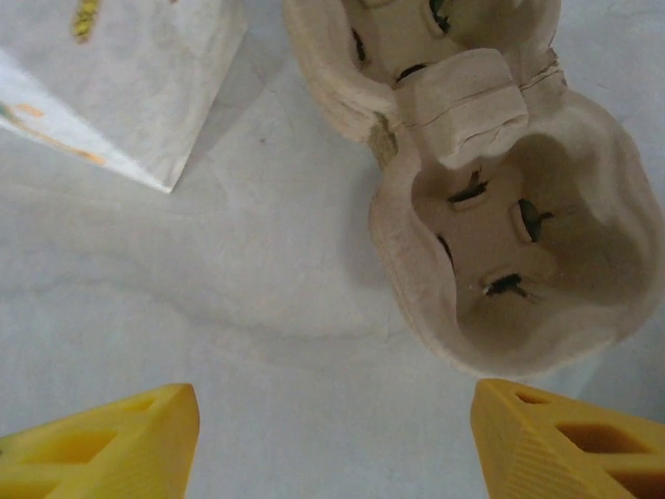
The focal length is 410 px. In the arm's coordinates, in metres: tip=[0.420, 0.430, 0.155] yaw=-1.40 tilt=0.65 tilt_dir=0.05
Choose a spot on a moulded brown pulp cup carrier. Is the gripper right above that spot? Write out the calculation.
Moulded brown pulp cup carrier: pixel (498, 260)
Spot straight below the gripper: (313, 360)
Gap right in the image ≈ 0.089 m
Gap up in the image ≈ 0.049 m
Image right, in the arm's axes = (cos(yaw), sin(yaw)) = (cos(-1.40), sin(-1.40)) = (0.170, -0.985)
Image up, in the arm's axes = (-sin(yaw), cos(yaw)) = (0.985, 0.170)
Move = gap right × image right + gap up × image up = 0.089 × (0.170, -0.985) + 0.049 × (0.985, 0.170) = (0.063, -0.079) m
Goal = tip + move = (0.420, 0.430) + (0.063, -0.079) = (0.483, 0.351) m
Distance to move = √(0.063² + (-0.079)²) = 0.101 m
Lined up (within 0.02 m)? 0.101 ≥ 0.02, so no
